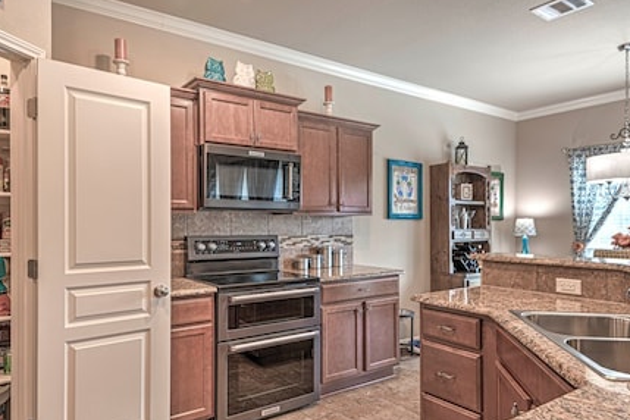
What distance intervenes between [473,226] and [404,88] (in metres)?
1.77

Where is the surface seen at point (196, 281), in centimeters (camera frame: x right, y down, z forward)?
(-78, 47, 287)

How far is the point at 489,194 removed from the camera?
5058 mm

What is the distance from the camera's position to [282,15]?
3197mm

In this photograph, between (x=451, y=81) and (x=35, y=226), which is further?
(x=451, y=81)

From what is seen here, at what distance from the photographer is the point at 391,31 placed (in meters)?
3.46

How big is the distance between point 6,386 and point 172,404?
88 centimetres

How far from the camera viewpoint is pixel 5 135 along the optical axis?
246cm

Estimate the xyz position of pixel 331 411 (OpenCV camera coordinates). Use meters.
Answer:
(0.11, 1.39, 2.92)

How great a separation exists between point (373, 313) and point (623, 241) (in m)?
2.41

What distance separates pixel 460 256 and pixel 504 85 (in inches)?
72.4

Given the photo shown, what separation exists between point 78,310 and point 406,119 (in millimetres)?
3663

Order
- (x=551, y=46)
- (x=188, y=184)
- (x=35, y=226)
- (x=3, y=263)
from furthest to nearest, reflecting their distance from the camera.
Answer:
(x=551, y=46), (x=188, y=184), (x=3, y=263), (x=35, y=226)

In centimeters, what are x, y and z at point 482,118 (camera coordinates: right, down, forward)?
(203, -110, 549)

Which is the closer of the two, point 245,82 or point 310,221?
point 245,82

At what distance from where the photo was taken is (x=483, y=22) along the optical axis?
10.9ft

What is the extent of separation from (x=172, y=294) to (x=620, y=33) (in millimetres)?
3764

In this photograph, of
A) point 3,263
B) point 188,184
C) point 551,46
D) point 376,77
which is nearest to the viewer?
point 3,263

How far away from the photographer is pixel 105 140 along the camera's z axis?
2203mm

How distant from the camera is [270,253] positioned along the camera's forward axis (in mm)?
3530

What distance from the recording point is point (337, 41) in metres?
3.64

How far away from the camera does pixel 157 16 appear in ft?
10.5
